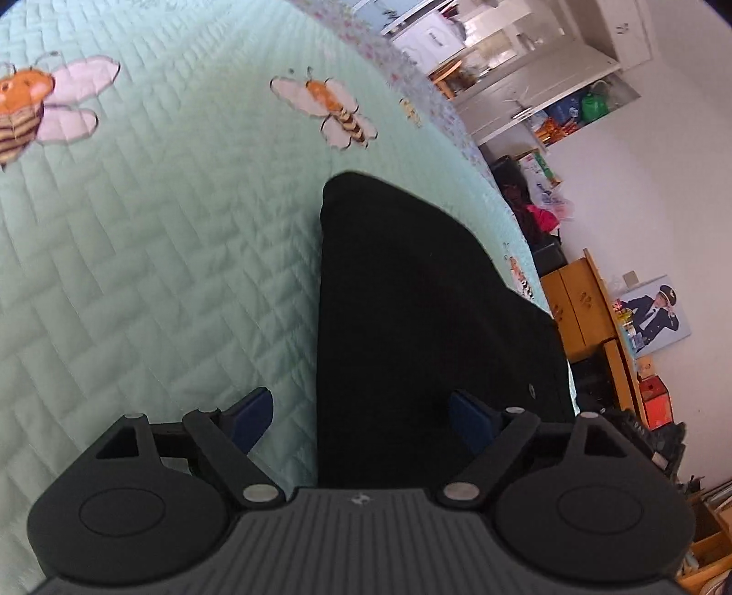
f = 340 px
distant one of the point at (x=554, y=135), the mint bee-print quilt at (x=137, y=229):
point at (x=554, y=135)
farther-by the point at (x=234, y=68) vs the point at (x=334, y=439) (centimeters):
11
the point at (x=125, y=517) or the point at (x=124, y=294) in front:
point at (x=125, y=517)
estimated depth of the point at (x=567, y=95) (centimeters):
192
